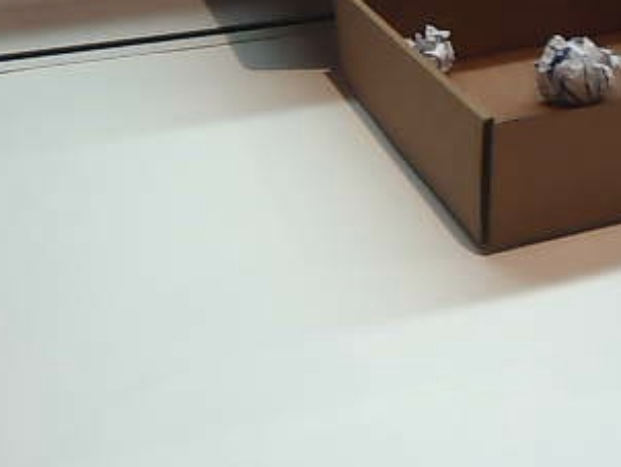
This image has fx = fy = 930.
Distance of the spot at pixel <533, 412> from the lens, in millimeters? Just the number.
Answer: 316
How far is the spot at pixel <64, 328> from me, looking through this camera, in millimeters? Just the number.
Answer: 369
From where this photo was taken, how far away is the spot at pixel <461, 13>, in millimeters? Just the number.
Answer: 532
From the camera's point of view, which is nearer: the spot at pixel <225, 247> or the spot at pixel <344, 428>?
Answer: spot at pixel <344, 428>
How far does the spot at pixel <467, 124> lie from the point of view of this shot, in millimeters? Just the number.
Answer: 369
